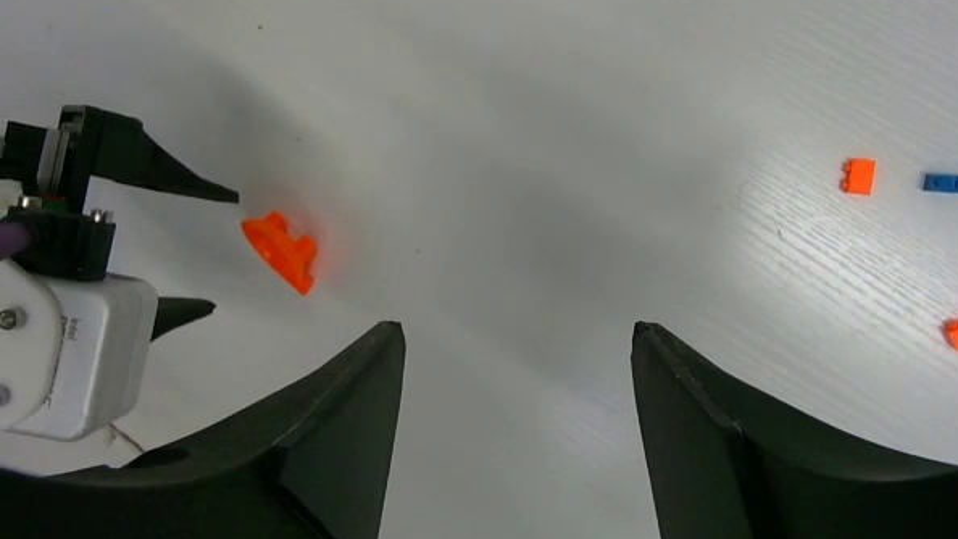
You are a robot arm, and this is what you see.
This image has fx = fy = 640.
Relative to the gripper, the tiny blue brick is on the right.
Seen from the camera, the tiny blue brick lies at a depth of 27.8 centimeters.
